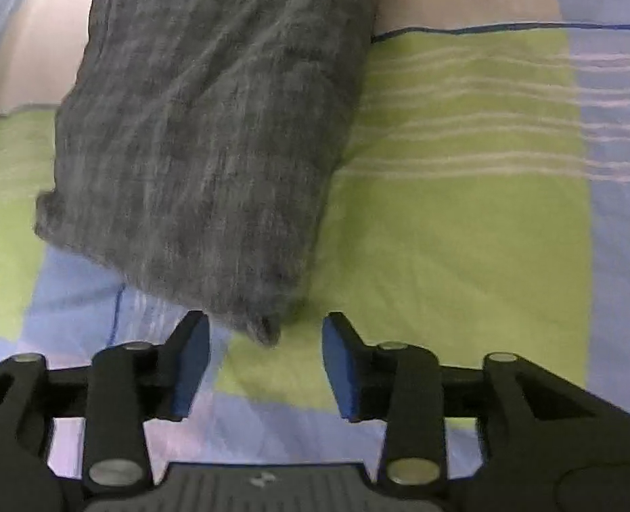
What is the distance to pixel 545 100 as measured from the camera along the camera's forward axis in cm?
19.2

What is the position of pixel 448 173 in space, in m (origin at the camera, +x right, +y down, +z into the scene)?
(0.055, -0.033, 0.201)

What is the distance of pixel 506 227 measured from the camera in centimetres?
18.7

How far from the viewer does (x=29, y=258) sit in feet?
0.973

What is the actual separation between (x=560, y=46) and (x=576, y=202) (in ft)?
0.243

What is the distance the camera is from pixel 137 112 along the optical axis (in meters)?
0.242

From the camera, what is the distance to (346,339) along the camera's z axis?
0.121 meters

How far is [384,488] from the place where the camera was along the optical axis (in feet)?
0.208

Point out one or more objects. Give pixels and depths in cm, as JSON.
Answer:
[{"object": "folded dark grey checked garment", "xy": [212, 104], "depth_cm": 22.2}, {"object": "checked bedsheet", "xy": [503, 206], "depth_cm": 18.9}]

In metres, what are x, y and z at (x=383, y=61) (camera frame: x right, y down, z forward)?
(0.034, -0.091, 0.226)

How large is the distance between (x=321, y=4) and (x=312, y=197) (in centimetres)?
8.9

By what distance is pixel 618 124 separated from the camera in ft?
0.578

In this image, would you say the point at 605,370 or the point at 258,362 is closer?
the point at 605,370

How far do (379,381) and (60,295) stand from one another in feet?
0.772

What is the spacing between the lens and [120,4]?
0.856 ft

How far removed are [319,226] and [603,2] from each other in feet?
0.564

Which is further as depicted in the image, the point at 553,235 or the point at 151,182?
the point at 151,182
